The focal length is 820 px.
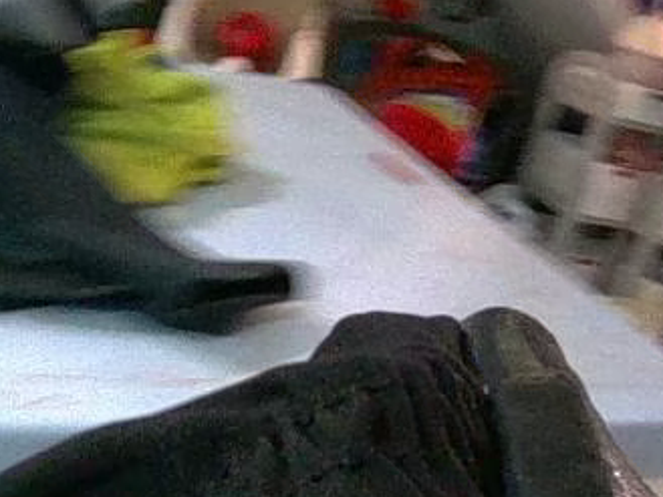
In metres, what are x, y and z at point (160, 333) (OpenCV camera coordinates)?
(-0.088, 0.044, 0.422)

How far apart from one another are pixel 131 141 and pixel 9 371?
0.240 m

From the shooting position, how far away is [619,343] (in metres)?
0.603

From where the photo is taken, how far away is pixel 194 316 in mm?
434

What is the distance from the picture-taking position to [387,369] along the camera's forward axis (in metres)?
0.067

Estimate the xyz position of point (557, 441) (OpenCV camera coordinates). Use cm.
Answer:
(1.9, 1.6, 6.6)

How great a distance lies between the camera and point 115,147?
0.554 metres

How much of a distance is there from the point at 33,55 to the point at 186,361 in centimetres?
23.5

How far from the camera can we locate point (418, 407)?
0.065 meters

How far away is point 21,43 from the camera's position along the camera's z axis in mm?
507

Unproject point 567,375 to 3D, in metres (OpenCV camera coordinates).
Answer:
(0.023, 0.012, 0.076)

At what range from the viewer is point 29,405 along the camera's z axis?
0.340 meters

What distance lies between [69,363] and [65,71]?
23.0 centimetres

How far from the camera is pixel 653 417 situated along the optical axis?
49.8 centimetres

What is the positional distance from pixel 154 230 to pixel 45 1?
19.1 cm

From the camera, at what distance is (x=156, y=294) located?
17.01 inches
